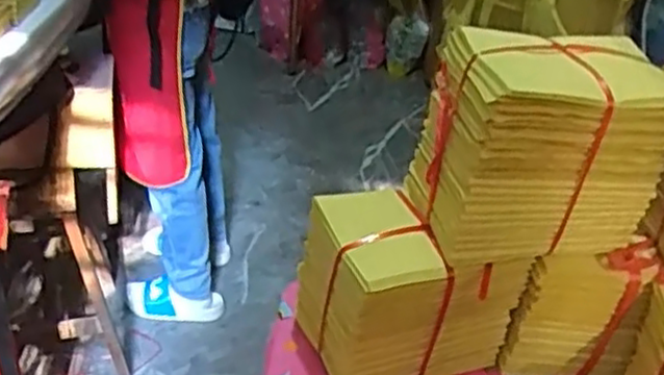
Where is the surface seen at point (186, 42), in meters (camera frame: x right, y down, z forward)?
(-0.289, -0.289, 1.521)

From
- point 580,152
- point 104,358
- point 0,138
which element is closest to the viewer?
point 580,152

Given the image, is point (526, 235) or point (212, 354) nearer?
point (526, 235)

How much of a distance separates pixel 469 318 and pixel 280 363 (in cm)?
17.9

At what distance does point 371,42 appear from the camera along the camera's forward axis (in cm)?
291.9

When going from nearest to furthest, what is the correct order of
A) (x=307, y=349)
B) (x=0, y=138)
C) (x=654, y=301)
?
(x=654, y=301), (x=307, y=349), (x=0, y=138)

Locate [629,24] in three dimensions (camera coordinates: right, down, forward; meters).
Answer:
(0.494, -0.271, 1.279)

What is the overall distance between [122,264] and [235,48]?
1.13m

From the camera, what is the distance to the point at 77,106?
147.3 centimetres

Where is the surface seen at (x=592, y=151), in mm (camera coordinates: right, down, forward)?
(198, -27, 584)

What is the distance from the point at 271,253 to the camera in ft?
6.67

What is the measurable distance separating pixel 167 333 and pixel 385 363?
4.172 feet

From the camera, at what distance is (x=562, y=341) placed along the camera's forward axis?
68.1cm

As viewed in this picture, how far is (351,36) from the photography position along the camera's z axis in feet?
9.56

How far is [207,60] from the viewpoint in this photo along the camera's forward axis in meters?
1.59

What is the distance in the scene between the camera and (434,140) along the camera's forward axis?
25.44 inches

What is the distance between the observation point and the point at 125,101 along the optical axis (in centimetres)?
160.5

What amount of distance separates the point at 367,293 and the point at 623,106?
0.777 ft

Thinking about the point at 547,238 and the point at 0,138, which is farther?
the point at 0,138

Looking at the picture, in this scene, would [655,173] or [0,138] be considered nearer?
[655,173]

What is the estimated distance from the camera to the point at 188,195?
167.2 centimetres

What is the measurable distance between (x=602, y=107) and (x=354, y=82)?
235.9 centimetres

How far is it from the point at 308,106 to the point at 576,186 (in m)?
2.20
